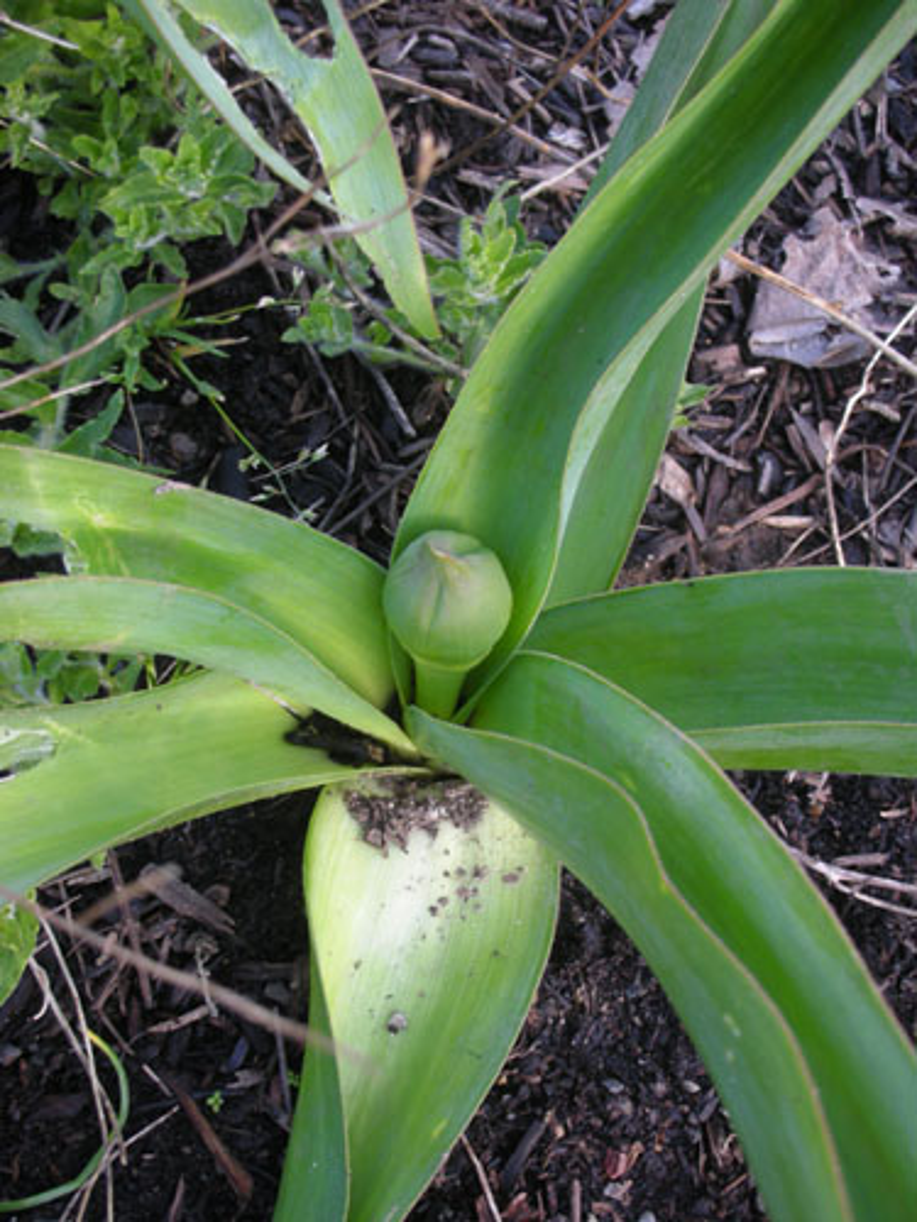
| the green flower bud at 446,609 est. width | 3.5 centimeters. |
